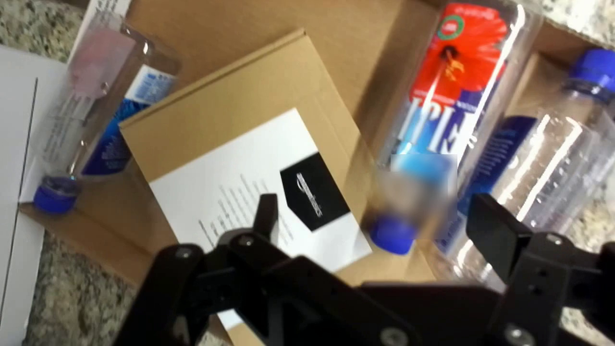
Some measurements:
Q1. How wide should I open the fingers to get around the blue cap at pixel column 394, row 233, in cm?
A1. I'd estimate 3.1 centimeters.

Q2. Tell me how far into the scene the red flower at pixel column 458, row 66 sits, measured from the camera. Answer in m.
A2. Around 0.225 meters.

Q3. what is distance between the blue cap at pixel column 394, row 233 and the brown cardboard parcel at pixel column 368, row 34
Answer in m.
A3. Just about 0.161 meters.

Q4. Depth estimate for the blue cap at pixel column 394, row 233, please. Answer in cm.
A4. Looks like 26.1 centimeters.

